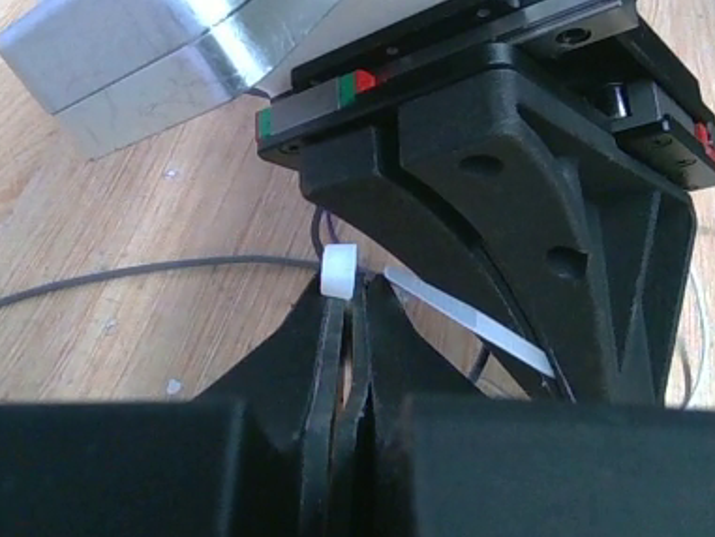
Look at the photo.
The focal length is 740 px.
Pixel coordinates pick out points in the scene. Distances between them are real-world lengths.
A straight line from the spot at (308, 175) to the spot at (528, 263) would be 5 centimetres long.
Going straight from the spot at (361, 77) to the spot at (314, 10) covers 4 centimetres.
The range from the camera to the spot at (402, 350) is 10 centimetres.
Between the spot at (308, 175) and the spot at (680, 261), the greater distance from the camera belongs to the spot at (680, 261).
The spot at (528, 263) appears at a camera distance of 15 centimetres.
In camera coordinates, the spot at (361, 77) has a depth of 14 centimetres.
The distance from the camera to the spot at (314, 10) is 10 centimetres.
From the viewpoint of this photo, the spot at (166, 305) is 26 centimetres away.
